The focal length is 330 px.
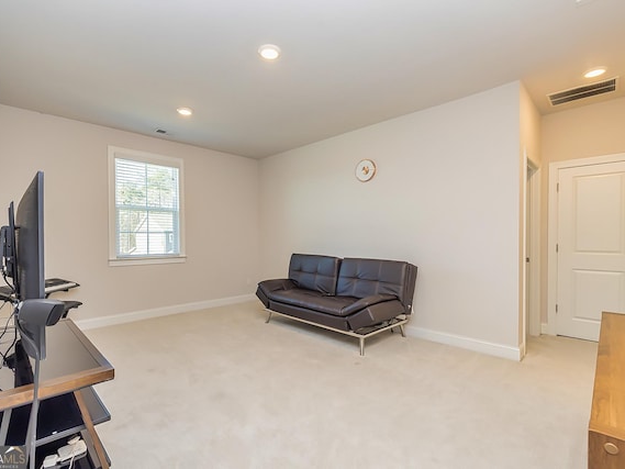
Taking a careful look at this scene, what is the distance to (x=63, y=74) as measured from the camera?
270 centimetres

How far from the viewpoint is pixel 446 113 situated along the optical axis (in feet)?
11.1

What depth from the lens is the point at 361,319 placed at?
3063mm

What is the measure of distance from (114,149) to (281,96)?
243cm

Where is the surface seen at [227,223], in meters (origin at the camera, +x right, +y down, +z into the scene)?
(-1.39, -0.18, 5.34)

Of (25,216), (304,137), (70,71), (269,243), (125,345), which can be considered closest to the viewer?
(25,216)

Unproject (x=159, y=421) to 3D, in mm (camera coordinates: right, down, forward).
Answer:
(-925, 1130, 1958)

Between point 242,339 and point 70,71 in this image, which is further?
point 242,339

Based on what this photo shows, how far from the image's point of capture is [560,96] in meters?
3.20

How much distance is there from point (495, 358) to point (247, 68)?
131 inches

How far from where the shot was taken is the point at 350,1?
1.90 m

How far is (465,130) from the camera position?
327cm

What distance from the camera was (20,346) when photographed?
1.65 meters

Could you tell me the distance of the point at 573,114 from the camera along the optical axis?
352 cm

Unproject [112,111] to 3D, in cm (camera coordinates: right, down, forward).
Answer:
(-217, -134, 351)

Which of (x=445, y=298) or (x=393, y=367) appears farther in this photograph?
(x=445, y=298)

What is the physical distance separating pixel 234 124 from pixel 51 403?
10.8 ft

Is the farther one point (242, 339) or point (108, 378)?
point (242, 339)

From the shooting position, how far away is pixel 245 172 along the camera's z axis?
558 cm

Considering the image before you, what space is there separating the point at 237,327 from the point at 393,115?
3100mm

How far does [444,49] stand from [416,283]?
2.28 meters

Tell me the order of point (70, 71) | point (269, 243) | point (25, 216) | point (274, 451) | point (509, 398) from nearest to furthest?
point (25, 216) < point (274, 451) < point (509, 398) < point (70, 71) < point (269, 243)

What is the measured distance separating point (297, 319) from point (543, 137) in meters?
3.45
